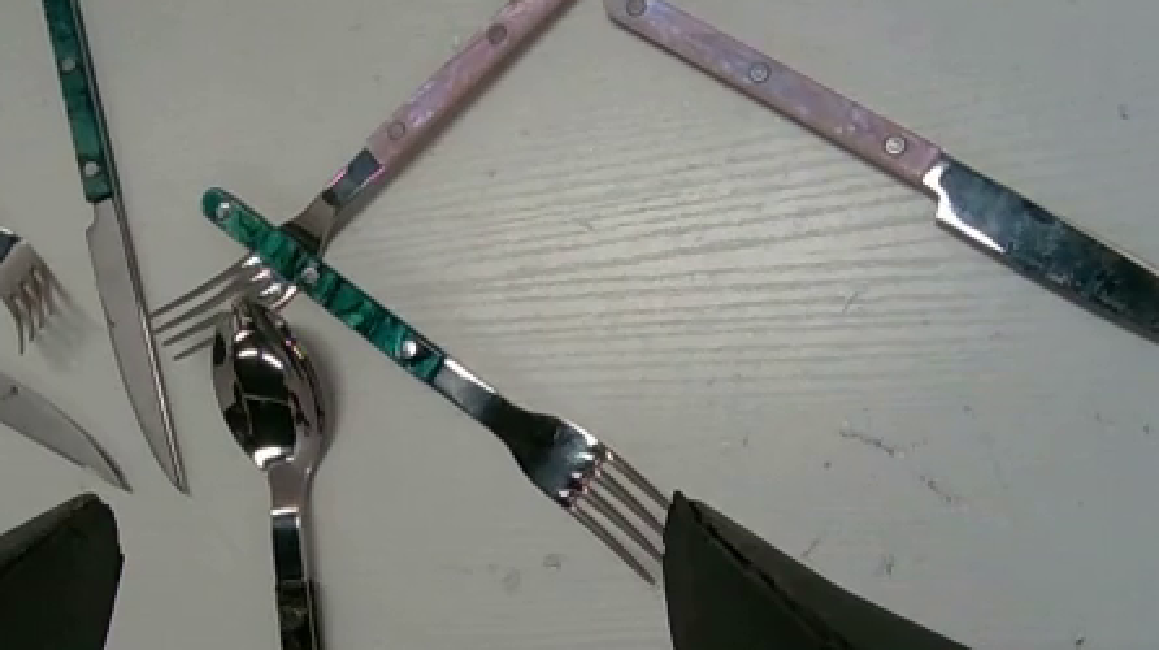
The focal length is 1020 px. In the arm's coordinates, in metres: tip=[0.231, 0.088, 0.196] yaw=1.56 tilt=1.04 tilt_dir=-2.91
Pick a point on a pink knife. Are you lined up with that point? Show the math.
Pink knife: pixel (900, 159)
Spot straight below the gripper: (630, 519)
Error right in the image ≈ 0.081 m
Error up in the image ≈ 0.106 m
Image right, in the arm's axes = (cos(yaw), sin(yaw)) = (cos(1.56), sin(1.56)) = (0.011, 1.000)
Image up, in the arm's axes = (-sin(yaw), cos(yaw)) = (-1.000, 0.011)
Move = error right × image right + error up × image up = 0.081 × (0.011, 1.000) + 0.106 × (-1.000, 0.011) = (-0.105, 0.082) m
Goal = tip + move = (0.231, 0.088) + (-0.105, 0.082) = (0.126, 0.170) m
Distance to move = √((-0.105)² + 0.082²) = 0.133 m
Lined up (within 0.02 m)? 0.133 ≥ 0.02, so no
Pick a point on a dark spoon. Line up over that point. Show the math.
Dark spoon: pixel (281, 601)
Spot straight below the gripper: (630, 519)
Error right in the image ≈ -0.119 m
Error up in the image ≈ -0.029 m
Image right, in the arm's axes = (cos(yaw), sin(yaw)) = (cos(1.56), sin(1.56)) = (0.011, 1.000)
Image up, in the arm's axes = (-sin(yaw), cos(yaw)) = (-1.000, 0.011)
Move = error right × image right + error up × image up = -0.119 × (0.011, 1.000) + (-0.029) × (-1.000, 0.011) = (0.028, -0.119) m
Goal = tip + move = (0.231, 0.088) + (0.028, -0.119) = (0.259, -0.031) m
Distance to move = √(0.028² + (-0.119)²) = 0.122 m
Already lined up (within 0.02 m)? 0.122 ≥ 0.02, so no
